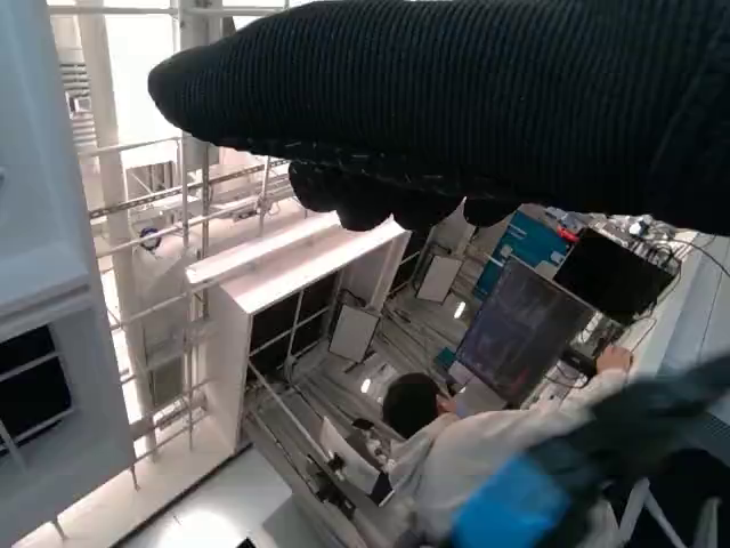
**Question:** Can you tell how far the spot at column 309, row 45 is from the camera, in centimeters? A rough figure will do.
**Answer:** 7 cm.

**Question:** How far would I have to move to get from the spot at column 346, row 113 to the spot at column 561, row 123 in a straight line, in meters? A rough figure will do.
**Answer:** 0.03 m.

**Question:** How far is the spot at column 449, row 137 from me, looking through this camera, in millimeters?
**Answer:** 63 mm.

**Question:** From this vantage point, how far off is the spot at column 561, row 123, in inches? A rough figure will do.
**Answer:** 2 in.

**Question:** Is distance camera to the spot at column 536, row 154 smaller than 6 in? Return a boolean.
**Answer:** True

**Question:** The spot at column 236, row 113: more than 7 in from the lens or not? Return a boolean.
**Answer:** False

